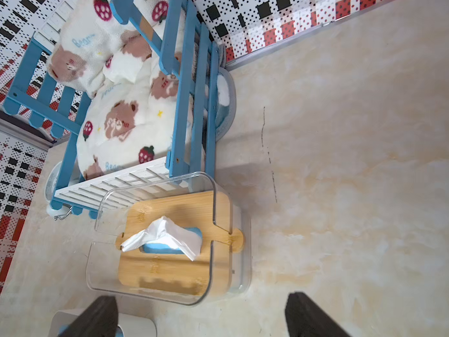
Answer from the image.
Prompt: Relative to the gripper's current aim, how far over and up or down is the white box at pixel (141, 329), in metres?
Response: left 0.081 m, down 0.212 m

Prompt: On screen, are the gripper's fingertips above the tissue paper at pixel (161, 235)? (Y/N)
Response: N

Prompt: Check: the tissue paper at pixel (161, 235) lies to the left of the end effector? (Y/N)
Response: Y

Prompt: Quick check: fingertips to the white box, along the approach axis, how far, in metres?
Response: 0.125 m

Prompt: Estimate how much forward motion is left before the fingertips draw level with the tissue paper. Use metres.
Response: 0.134 m

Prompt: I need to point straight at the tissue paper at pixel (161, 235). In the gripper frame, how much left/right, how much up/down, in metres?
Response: left 0.044 m, down 0.067 m

